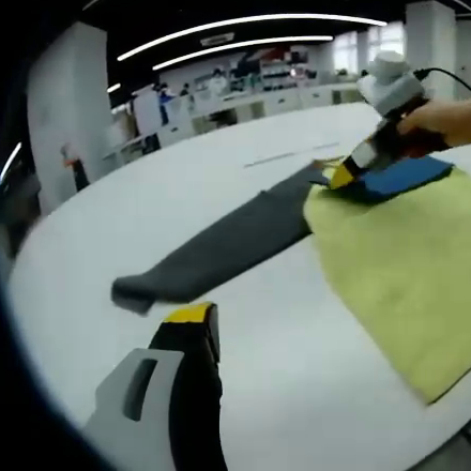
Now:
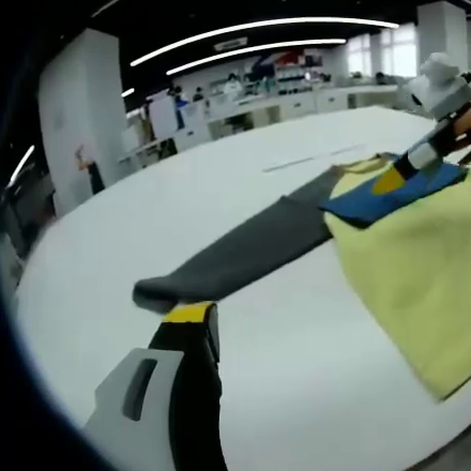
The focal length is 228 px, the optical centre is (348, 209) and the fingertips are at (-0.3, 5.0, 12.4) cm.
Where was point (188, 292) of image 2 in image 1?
[166, 290]
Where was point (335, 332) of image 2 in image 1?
[314, 332]
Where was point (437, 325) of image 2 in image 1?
[421, 326]
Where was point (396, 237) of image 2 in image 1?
[375, 233]
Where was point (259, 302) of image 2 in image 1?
[237, 300]
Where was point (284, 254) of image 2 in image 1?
[262, 250]
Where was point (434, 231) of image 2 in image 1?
[414, 227]
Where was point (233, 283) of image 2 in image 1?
[212, 280]
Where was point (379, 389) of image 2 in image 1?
[362, 393]
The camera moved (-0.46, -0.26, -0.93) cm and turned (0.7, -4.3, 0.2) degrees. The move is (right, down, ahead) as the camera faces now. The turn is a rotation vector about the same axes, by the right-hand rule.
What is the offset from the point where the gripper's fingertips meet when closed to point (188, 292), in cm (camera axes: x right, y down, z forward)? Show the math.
Match in image 1: (166, 290)
Lens distortion: too large to triangulate
Depth ≈ 21.6 cm
Right of the camera ≈ -19.8 cm
Down from the camera ≈ 10.3 cm
Offset = (right, down, depth) - fingertips = (-19.8, 10.3, 21.6) - (-0.3, 5.0, 12.4) = (-19.5, 5.3, 9.2) cm
Between the fingers? no
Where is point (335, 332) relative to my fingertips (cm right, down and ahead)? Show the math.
Match in image 1: (314, 332)
Lens distortion: too large to triangulate
Depth ≈ 18.5 cm
Right of the camera ≈ -1.2 cm
Down from the camera ≈ 11.2 cm
Offset = (right, down, depth) - fingertips = (-1.2, 11.2, 18.5) - (-0.3, 5.0, 12.4) = (-0.9, 6.2, 6.1) cm
Between the fingers? no
